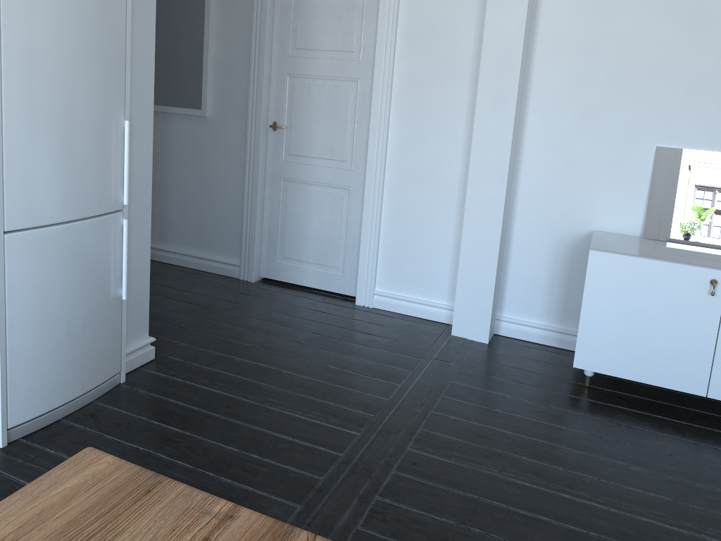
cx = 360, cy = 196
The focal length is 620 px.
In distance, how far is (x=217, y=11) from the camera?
433 cm

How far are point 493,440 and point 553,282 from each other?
1.31 m

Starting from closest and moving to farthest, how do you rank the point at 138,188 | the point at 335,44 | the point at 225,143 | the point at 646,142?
1. the point at 138,188
2. the point at 646,142
3. the point at 335,44
4. the point at 225,143

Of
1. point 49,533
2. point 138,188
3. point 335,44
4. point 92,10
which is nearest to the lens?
point 49,533

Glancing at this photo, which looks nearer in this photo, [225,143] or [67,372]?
[67,372]

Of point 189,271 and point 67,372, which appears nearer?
point 67,372

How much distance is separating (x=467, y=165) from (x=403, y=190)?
0.45m

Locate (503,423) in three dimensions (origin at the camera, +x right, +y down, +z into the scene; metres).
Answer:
(0.64, 1.01, 2.77)

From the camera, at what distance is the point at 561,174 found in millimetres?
3577

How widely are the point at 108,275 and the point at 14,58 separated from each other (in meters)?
0.98

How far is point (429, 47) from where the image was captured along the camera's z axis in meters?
3.78

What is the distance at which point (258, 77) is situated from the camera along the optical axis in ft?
13.9

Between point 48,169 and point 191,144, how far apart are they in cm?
227

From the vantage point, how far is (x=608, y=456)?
2.57 metres

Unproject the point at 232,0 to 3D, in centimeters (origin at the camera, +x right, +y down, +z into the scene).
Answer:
(-88, -135, 427)

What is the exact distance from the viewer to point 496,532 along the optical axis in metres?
2.06

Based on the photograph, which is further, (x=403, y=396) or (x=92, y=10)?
(x=403, y=396)

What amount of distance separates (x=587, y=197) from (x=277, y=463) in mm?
2240

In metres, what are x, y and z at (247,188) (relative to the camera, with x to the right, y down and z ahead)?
(-0.80, -0.06, 4.38)

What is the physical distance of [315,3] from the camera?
4.10 metres

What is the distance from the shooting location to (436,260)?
393cm

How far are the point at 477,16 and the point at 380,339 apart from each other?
1975 millimetres

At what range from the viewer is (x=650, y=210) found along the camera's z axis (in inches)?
133
